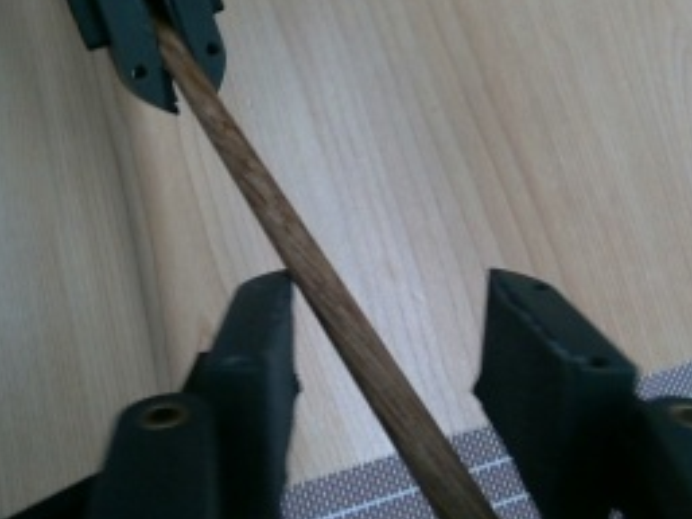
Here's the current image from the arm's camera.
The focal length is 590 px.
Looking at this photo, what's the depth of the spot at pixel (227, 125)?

It's 12.8 cm away.

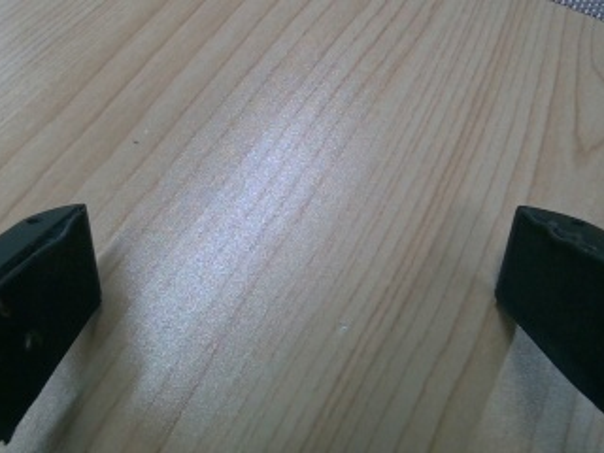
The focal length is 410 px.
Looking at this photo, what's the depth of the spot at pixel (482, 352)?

It's 9.6 cm away.

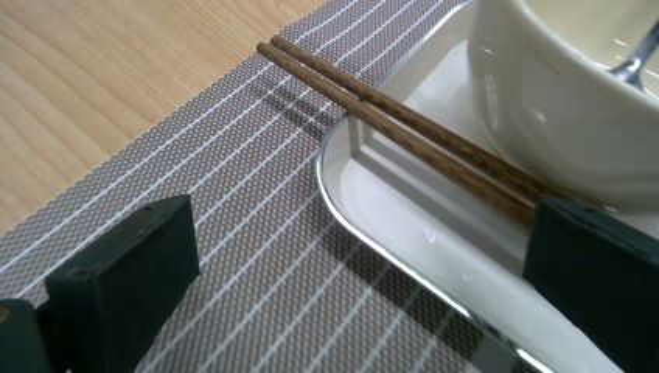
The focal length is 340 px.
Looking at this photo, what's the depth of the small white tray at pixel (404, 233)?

It's 12.5 cm away.

